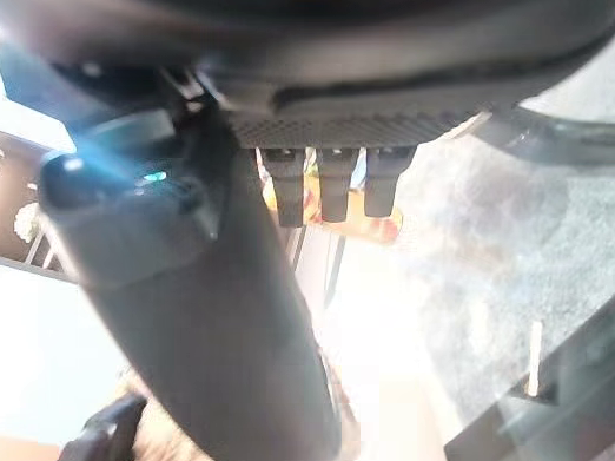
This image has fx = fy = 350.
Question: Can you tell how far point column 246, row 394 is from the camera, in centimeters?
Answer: Point column 246, row 394 sits about 7.6 cm away.

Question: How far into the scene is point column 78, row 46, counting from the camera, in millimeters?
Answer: That's 49 mm.

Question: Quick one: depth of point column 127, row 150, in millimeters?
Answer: I'd estimate 55 mm.

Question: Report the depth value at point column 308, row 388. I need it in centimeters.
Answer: I'd estimate 8.4 cm.

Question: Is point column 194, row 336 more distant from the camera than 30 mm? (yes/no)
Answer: yes

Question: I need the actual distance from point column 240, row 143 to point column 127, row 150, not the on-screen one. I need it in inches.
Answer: About 0.8 in, straight-line.

